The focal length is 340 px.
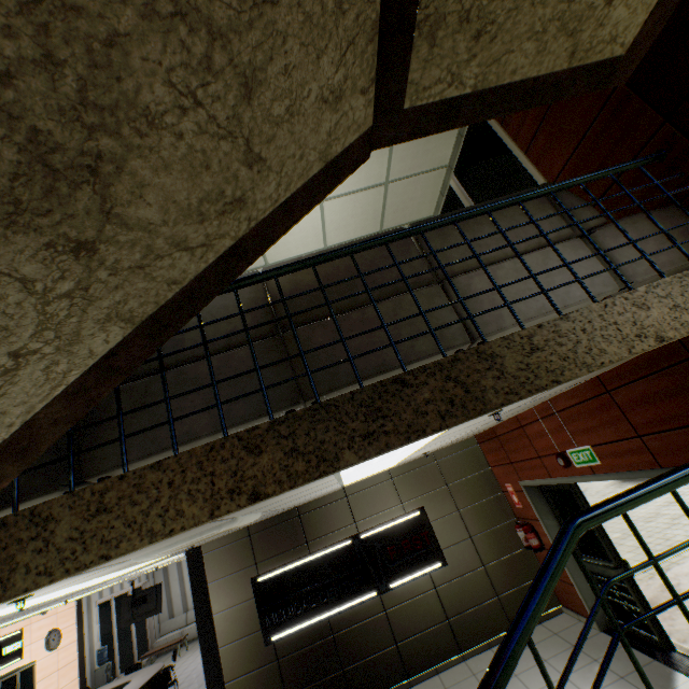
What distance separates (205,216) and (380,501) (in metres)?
6.70

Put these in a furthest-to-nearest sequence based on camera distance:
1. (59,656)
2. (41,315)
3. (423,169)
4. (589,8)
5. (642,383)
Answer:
1. (59,656)
2. (423,169)
3. (642,383)
4. (589,8)
5. (41,315)

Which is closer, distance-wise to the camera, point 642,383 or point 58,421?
point 58,421

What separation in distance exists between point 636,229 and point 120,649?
19941mm

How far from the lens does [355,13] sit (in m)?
1.52

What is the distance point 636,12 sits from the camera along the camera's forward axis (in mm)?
2145

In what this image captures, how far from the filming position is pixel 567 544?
4.18ft

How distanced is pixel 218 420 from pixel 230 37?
164 cm

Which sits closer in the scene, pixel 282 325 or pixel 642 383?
pixel 282 325

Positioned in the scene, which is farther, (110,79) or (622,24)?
(622,24)

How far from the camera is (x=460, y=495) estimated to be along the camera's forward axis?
6.96m

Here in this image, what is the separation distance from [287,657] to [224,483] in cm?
665

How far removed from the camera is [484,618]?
20.2 feet

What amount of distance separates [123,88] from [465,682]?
7820 millimetres

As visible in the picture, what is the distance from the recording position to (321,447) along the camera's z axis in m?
1.47

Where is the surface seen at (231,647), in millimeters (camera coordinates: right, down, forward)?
(-1964, 5292, 6016)

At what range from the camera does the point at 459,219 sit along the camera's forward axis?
2309mm

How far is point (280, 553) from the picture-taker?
6.58 m

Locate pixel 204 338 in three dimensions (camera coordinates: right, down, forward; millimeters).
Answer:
(-805, -34, 1974)

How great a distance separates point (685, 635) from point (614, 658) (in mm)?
934

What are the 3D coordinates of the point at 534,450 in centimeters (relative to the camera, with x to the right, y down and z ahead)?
(298, 166, 541)

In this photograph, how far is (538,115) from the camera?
3410mm

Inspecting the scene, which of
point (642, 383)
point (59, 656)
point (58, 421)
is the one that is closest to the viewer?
point (58, 421)
